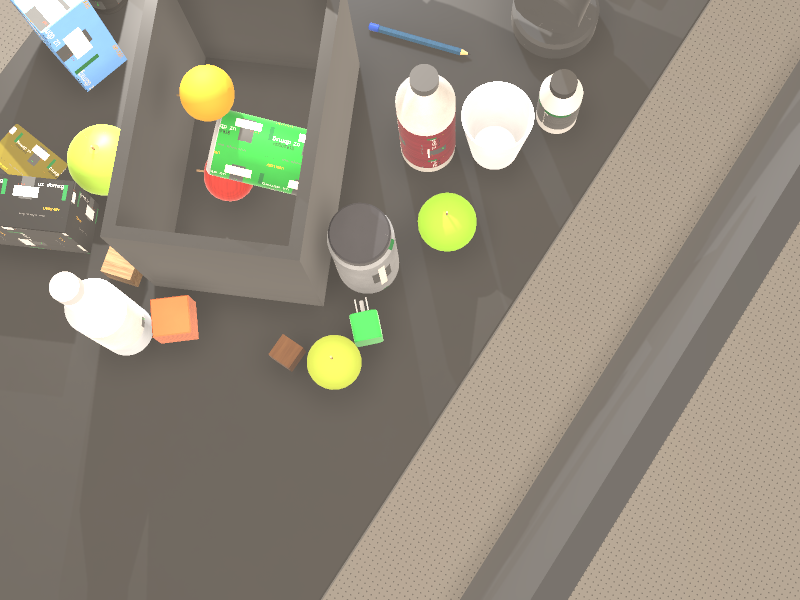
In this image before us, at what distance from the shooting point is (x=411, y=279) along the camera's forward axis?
1372 millimetres

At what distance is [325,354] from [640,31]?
0.546m

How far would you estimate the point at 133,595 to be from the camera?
1311mm

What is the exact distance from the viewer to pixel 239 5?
4.201 feet

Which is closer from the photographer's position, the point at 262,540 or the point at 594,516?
the point at 594,516

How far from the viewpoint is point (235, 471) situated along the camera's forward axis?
133.5 centimetres

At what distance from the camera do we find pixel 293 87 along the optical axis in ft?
4.673

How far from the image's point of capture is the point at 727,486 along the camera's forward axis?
2.183m

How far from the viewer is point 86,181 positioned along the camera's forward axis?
1.351 meters

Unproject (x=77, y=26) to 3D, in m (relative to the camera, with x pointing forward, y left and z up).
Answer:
(1.312, 0.357, 0.303)

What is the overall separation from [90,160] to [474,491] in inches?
43.88

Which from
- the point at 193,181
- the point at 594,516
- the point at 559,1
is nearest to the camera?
the point at 594,516

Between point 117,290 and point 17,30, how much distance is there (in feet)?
4.579

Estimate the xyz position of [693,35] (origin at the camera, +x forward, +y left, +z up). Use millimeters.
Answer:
(2369, -586, 528)

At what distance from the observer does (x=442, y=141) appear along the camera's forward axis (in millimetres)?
1309

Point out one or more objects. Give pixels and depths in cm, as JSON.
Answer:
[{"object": "pencil", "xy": [417, 39], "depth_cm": 142.4}, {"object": "block", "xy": [174, 319], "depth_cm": 132.9}]

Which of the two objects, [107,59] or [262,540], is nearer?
[262,540]

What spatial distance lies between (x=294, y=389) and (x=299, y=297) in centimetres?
10.6
